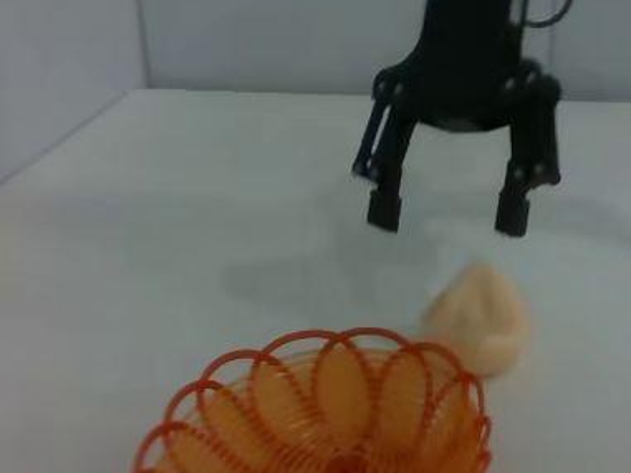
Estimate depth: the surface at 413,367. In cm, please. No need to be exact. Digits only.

48

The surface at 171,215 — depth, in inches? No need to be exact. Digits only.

29

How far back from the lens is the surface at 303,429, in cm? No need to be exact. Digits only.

48

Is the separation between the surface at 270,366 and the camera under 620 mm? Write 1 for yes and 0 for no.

1

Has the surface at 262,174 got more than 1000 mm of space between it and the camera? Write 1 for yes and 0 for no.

0

